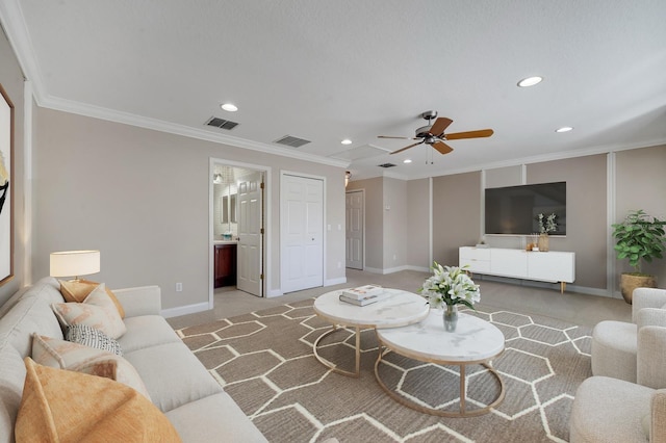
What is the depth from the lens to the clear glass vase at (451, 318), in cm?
206.6
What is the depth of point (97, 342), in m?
1.41
